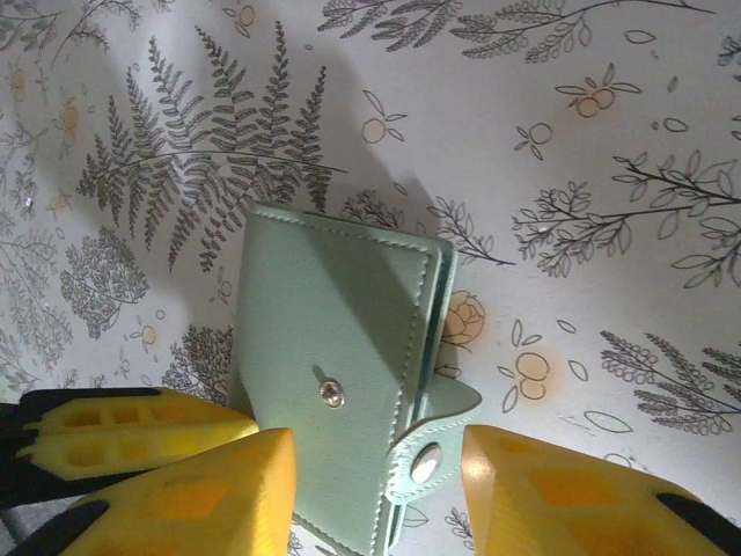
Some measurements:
Relative to the fern-printed table cover @ [554, 136], tell me if the card holder @ [343, 301] is right or left in the image.

left

Is the fern-printed table cover @ [554, 136] down or up from the card holder @ [343, 301], going by the image?

up

